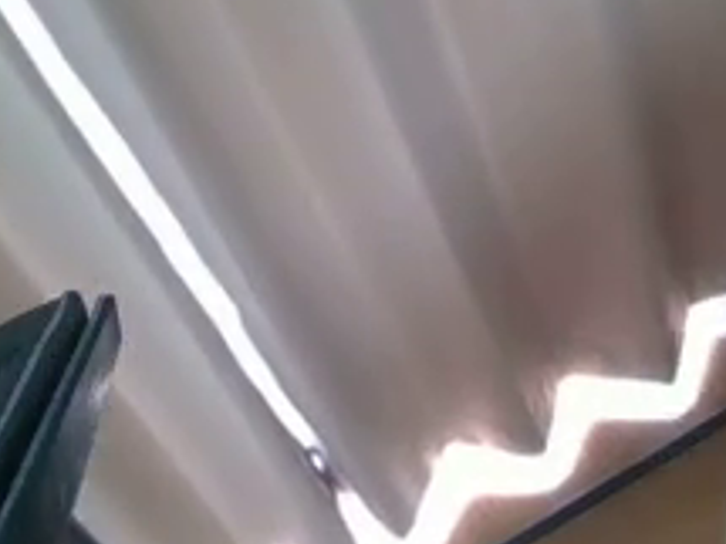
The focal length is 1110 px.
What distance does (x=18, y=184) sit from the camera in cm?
83.1

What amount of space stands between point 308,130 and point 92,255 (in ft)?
0.646

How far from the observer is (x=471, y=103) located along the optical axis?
0.961 meters

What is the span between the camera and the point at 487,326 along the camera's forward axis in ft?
3.715

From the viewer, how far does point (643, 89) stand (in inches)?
40.50

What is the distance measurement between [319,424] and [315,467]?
74 millimetres

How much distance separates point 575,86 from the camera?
0.994 m

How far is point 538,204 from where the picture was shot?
1.067m

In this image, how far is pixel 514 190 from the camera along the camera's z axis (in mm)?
1046

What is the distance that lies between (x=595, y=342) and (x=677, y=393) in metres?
0.139

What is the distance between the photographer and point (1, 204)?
2.800 ft

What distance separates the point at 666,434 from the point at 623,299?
0.182 metres

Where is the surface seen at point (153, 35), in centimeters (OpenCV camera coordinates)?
(-14.3, -16.1, 78.5)

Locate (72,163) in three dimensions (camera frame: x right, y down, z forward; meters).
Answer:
(-0.207, -0.076, 0.813)

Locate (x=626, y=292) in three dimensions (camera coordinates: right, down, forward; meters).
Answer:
(0.288, 0.022, 1.202)

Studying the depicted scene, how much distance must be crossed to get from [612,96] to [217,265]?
394 millimetres

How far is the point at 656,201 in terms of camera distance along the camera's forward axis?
3.715 feet
